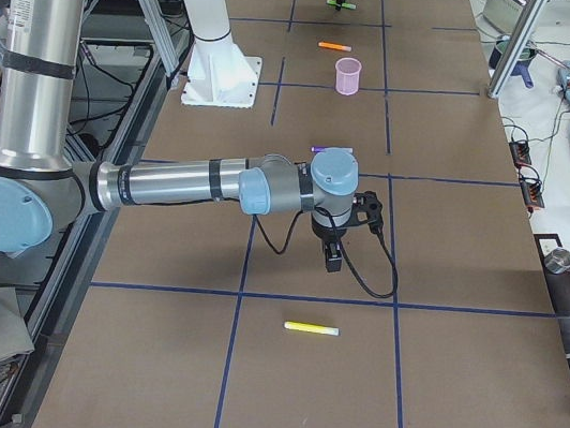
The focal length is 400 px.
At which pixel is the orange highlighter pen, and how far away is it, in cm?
(323, 44), 161.2 cm
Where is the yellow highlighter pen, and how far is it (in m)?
(295, 326), 0.970 m
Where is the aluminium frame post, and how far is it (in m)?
(537, 1), 1.130 m
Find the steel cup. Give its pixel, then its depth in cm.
(559, 260), 110.0 cm
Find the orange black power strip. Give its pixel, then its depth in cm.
(531, 189), 129.2 cm
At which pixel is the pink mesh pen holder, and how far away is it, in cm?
(347, 76), 138.3 cm
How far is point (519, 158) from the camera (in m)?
1.377
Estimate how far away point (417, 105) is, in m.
1.426
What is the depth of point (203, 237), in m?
1.120
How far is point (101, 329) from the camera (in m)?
0.976
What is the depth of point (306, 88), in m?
1.473
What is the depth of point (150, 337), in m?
0.964
